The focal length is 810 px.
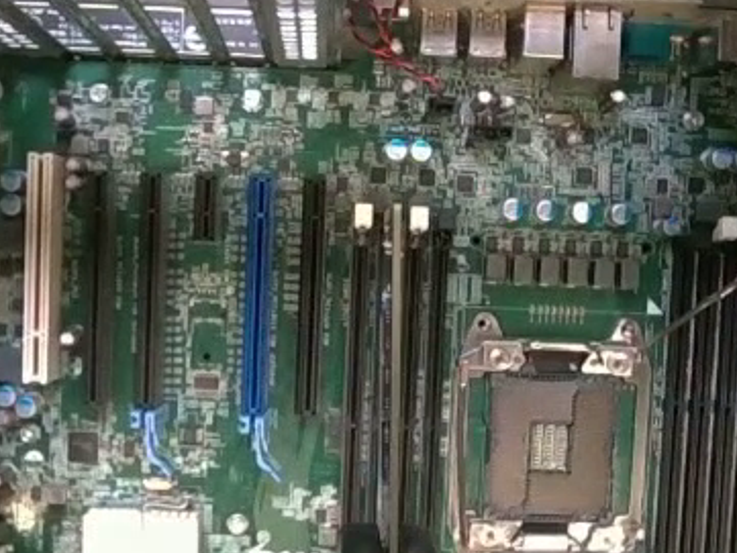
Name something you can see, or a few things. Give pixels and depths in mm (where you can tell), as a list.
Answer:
- processor socket (550, 445): 316 mm
- ram (395, 378)

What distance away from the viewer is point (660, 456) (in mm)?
321

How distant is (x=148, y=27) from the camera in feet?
0.86

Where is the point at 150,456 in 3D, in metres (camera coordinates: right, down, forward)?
(-0.081, 0.067, 0.291)

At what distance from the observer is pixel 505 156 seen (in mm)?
315

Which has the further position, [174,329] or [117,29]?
[174,329]

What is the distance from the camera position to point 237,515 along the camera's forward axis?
0.31m

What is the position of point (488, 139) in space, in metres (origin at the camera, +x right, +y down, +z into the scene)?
(0.045, -0.051, 0.305)

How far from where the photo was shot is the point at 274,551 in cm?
31.2

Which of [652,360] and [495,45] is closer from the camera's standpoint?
[495,45]

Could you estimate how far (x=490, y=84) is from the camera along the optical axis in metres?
0.31

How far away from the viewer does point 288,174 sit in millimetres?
310

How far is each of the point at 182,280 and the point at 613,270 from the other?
0.544 ft

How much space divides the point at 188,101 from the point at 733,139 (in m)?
0.21

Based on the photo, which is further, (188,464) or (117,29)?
(188,464)

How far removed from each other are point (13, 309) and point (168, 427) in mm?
75

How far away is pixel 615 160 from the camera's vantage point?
0.32 meters

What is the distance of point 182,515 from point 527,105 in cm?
20.7
